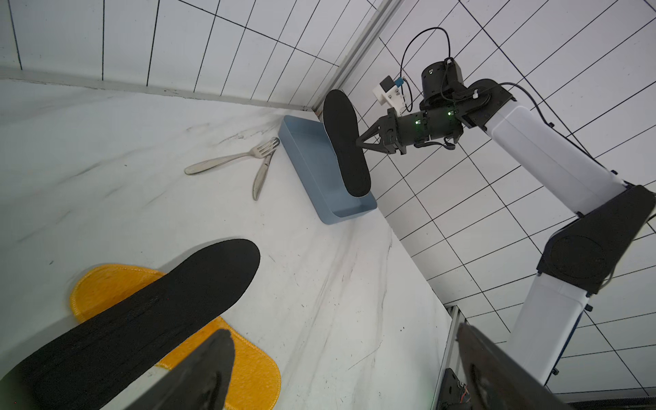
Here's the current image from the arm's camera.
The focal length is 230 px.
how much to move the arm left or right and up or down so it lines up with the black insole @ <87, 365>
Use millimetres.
left: 218 mm, down: 116 mm

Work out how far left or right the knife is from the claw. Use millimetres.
left: 151 mm

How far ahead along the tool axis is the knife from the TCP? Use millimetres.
about 360 mm

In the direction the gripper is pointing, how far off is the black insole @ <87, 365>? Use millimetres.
about 57 mm

